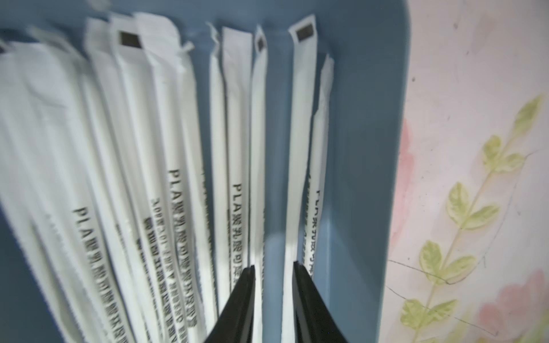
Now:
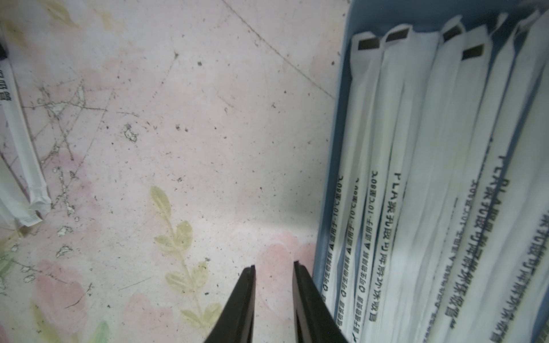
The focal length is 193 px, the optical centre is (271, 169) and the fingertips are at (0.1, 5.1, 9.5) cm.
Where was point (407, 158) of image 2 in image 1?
[85, 190]
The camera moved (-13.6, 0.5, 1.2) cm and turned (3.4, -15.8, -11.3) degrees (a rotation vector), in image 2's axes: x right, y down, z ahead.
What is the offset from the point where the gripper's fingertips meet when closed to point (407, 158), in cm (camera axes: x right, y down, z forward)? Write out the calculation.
Match in image 1: (85, 190)
Lens distortion: small
With the camera's turn undone = (85, 190) rotated by (-3.4, 15.8, 11.3) degrees = (166, 171)
Parallax in x = 166 - 407 = -241 px
Pixels from centre = 166 - 271 = -105 px
Depth = (focal length × move right - pixels from centre × move ahead) / parallax = (193 × (-13.6) - (-105) × 1.2) / (-241) = (-2624.8 - (-126)) / (-241) = -2498.8 / (-241) = 10.4 cm
Right of the camera = (x - centre x) × depth / focal length = (407 - 271) × 10.4 / 193 = 7.3 cm
Down from the camera = (y - centre y) × depth / focal length = (158 - 169) × 10.4 / 193 = -0.6 cm
From the fingertips = (right, down, depth) - fingertips = (7.3, -0.6, 10.4) - (0.1, 5.1, 9.5) = (7.2, -5.7, 0.9) cm
Is that point where the fingertips would close? no
